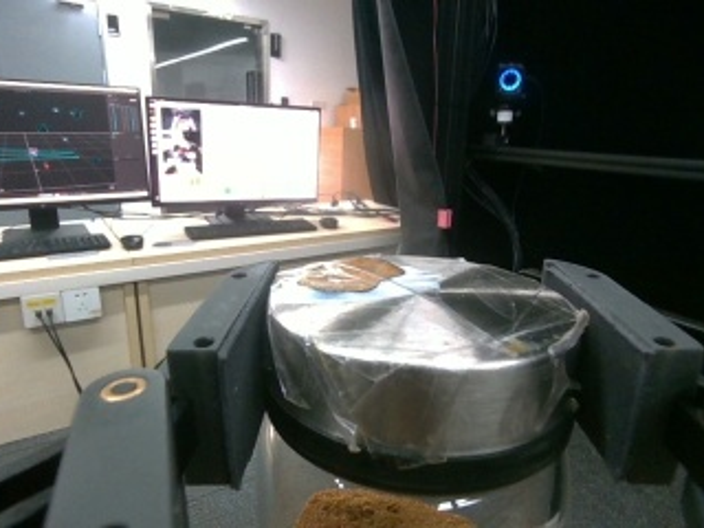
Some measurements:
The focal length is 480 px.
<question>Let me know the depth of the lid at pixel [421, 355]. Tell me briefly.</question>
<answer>In camera coordinates, the lid at pixel [421, 355] has a depth of 2.6 in.</answer>
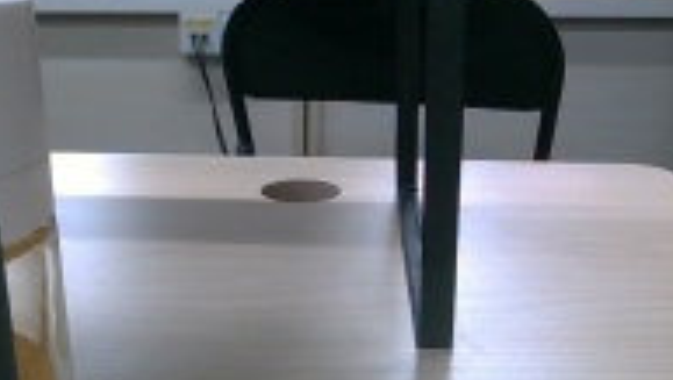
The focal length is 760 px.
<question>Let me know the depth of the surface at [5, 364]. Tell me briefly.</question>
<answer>In camera coordinates, the surface at [5, 364] has a depth of 3.5 in.</answer>
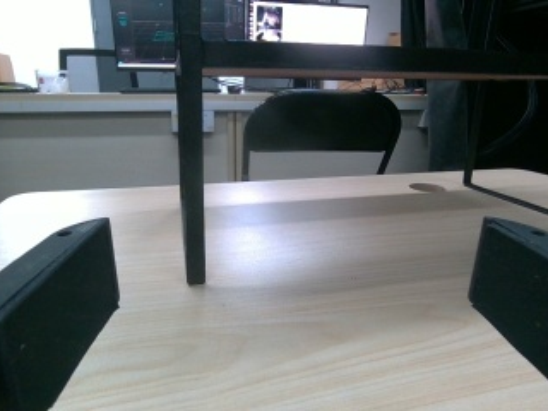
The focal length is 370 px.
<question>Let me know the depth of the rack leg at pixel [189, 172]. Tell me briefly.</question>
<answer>In camera coordinates, the rack leg at pixel [189, 172] has a depth of 10.2 in.</answer>
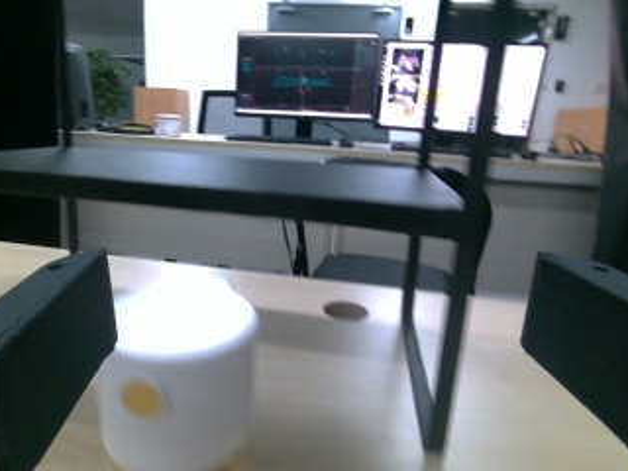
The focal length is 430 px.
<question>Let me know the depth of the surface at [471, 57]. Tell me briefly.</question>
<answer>In camera coordinates, the surface at [471, 57] has a depth of 67.9 in.</answer>
